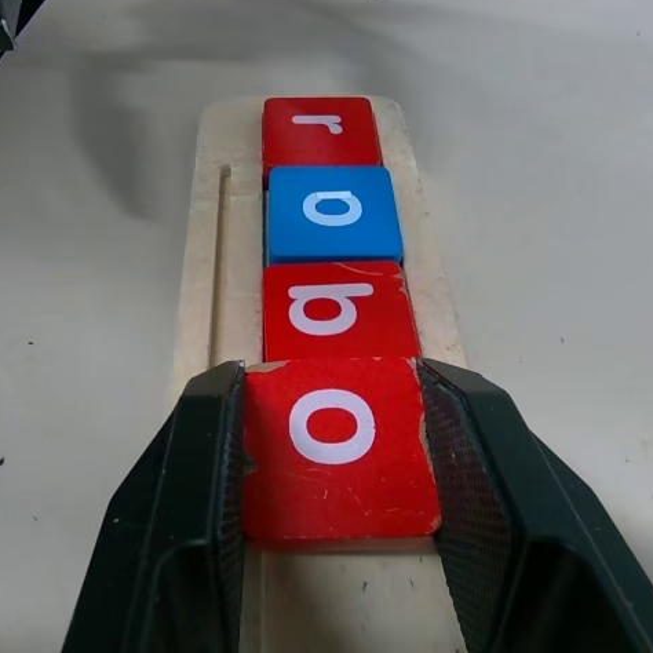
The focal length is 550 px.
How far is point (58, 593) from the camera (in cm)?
9.3
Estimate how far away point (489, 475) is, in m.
0.066
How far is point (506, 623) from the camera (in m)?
0.064
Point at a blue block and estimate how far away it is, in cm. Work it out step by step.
Position in the image: (318, 225)
Edges: (269, 215), (397, 215)
Apparent size = 397 - 269 = 128 px
Actual size ≈ 2.9 cm
Depth = focal length · actual size / apparent size = 550 · 2.9 / 128 = 12.5 cm
